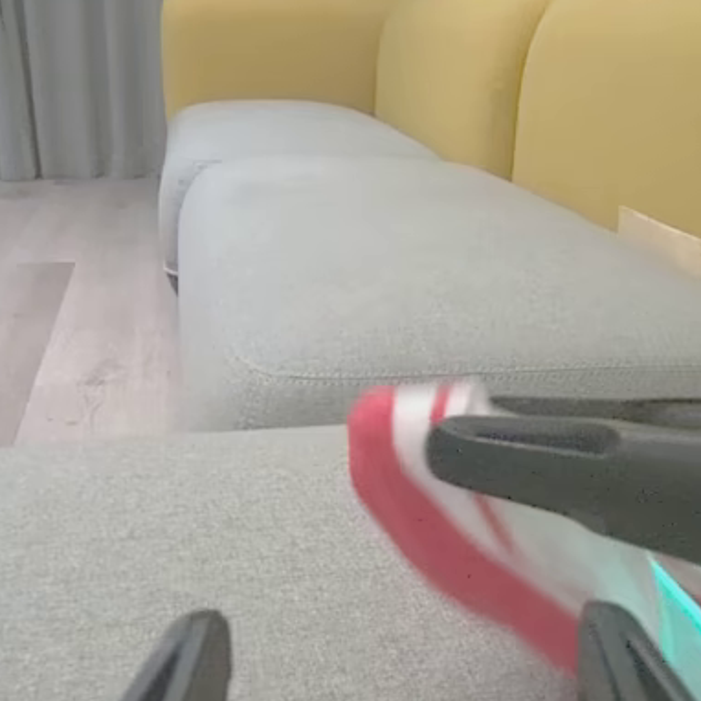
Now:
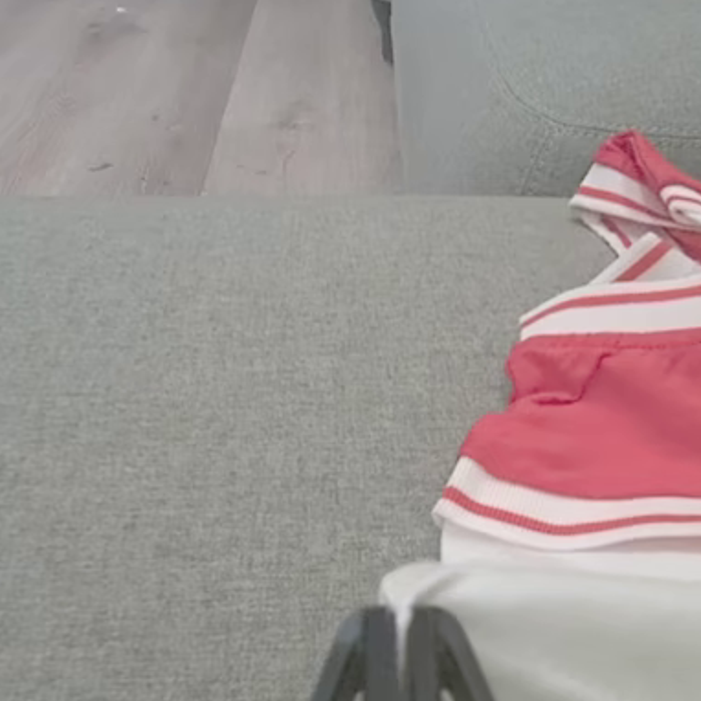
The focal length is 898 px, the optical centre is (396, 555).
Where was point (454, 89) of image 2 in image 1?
[198, 352]
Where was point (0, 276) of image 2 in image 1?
out of view
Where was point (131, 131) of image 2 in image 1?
out of view
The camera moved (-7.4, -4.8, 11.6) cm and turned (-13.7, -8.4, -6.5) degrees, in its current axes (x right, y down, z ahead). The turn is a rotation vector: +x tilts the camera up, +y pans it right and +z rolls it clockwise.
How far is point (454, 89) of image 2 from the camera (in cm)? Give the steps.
In image 1: (198, 352)
Lens distortion: small
Corrected for the turn = (198, 352) rotated by (13.7, 8.4, 6.5) degrees = (360, 100)
Disparity in x = 360 - 454 = -94 px
Pixels from centre = 360 - 396 = -36 px
Depth = (focal length × move right - pixels from centre × move ahead) / disparity = (898 × (-7.4) - (-36) × 11.6) / (-94) = (-6645.2 - (-417.6)) / (-94) = -6227.6 / (-94) = 66.3 cm
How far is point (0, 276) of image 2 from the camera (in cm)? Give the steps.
In image 1: out of view, so can't triangulate
Depth ≈ 28.4 cm
